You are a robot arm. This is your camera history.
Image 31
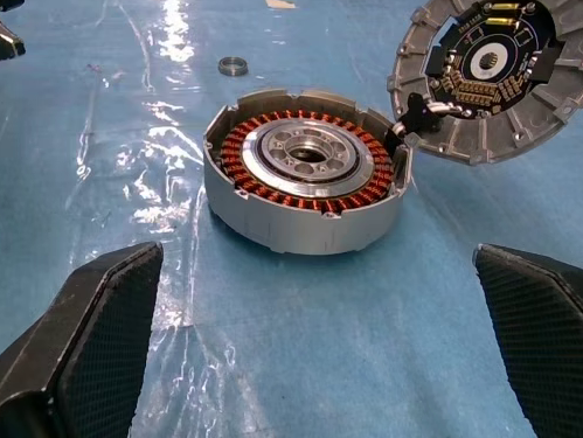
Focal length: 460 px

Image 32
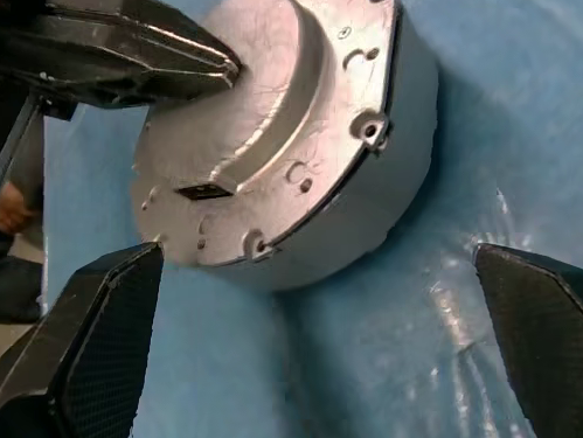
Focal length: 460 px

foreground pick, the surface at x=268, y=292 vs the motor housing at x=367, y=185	The motor housing at x=367, y=185.
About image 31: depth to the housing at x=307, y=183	191 mm.
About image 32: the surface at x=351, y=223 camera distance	105 mm.
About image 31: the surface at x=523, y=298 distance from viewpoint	87 mm.
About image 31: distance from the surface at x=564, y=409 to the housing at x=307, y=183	130 mm.
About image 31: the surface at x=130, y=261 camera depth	85 mm.
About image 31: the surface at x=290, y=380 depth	159 mm.
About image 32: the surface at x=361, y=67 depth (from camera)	102 mm.
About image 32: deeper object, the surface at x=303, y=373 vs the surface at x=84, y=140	The surface at x=84, y=140.
